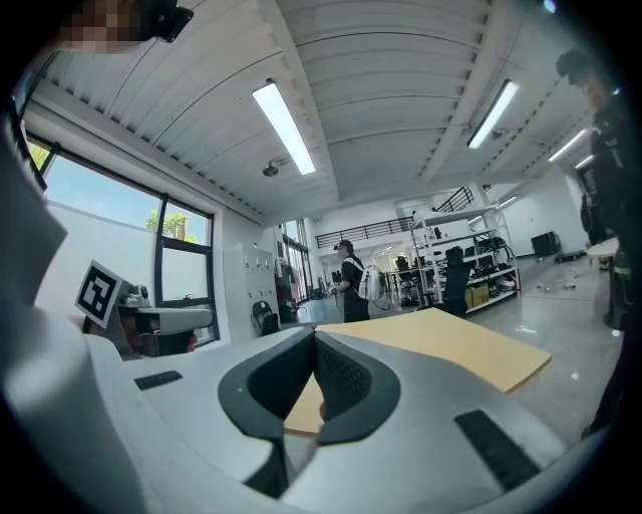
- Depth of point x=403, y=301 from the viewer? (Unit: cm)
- 292.2 centimeters
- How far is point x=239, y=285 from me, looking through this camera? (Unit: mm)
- 2055 millimeters
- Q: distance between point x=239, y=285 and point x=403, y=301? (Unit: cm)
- 313.5 centimeters
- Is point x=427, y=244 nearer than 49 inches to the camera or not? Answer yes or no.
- no
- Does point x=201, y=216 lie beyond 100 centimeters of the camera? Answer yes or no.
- yes
